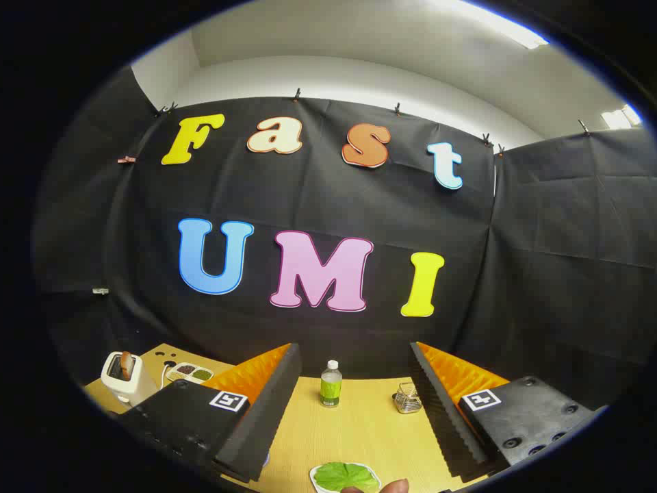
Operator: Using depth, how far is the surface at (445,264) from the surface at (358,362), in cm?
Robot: Approximately 60.1 cm.
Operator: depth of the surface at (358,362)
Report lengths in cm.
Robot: Approximately 79.6 cm.
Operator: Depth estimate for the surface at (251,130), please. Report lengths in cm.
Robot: Approximately 88.4 cm.
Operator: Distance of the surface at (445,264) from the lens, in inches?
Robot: Approximately 33.9 in.
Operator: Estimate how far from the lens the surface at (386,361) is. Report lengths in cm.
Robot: Approximately 80.1 cm.
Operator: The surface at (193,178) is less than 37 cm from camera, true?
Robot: No.
